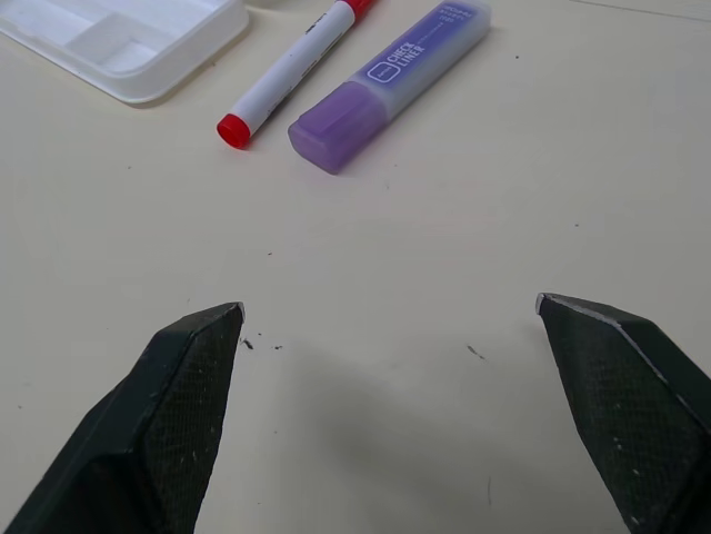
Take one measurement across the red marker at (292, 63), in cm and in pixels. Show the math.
Physical size ≈ 1.3 cm
Endpoints: (283, 55), (305, 75)
Size in the image = sqrt((305 - 283)^2 + (75 - 55)^2) = 30 px
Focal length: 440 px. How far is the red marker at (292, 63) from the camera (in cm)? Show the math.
Depth = focal length * physical size / size in the image = 440 * 1.3 / 30 = 19.1 cm
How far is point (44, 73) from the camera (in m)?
0.237
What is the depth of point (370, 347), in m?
0.130
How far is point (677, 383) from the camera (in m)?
0.062
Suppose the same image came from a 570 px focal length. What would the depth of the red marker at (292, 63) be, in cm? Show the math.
Depth = focal length * physical size / size in the image = 570 * 1.3 / 30 = 24.7 cm
